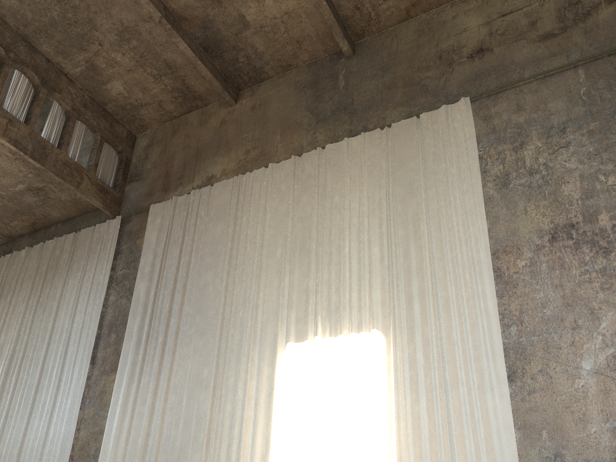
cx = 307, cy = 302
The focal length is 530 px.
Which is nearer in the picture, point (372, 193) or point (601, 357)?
point (601, 357)

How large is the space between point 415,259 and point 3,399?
10.4 meters

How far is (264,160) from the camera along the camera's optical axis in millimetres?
11801

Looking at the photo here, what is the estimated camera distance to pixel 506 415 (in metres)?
7.11

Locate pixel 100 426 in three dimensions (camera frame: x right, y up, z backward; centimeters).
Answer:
(-430, -256, -1095)

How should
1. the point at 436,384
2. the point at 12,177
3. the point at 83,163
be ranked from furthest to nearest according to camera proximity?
1. the point at 83,163
2. the point at 12,177
3. the point at 436,384

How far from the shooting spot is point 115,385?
11.0m

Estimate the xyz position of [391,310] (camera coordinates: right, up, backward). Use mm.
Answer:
(1346, -132, -8479)

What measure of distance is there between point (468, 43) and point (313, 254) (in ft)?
17.0

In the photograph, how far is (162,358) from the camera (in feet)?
35.0

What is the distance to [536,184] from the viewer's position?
8398mm

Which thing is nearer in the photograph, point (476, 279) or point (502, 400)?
point (502, 400)

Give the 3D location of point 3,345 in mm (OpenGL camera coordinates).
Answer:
(-7822, -1107, -13571)

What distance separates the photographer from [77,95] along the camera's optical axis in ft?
43.3

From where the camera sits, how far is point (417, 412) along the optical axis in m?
7.65

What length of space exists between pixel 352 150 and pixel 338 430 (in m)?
5.47

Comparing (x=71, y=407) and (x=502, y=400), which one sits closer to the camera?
(x=502, y=400)

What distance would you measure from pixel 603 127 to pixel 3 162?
12.8 meters

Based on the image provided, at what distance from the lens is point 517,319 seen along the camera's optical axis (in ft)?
25.3

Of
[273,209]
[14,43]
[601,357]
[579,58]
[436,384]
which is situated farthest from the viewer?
[14,43]

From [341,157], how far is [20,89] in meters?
7.74

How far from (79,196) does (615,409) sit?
42.2 feet

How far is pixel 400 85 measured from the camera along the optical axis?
10721 mm
